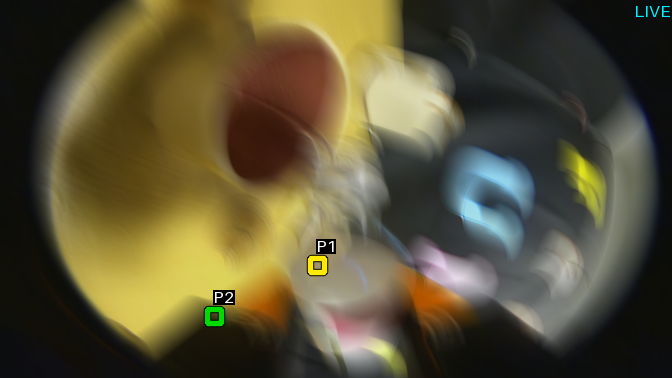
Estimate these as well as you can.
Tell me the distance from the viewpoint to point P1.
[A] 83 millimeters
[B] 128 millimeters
A
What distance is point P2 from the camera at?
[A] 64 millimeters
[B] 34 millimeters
A
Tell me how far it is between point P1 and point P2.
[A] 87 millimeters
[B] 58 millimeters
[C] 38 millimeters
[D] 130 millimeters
B
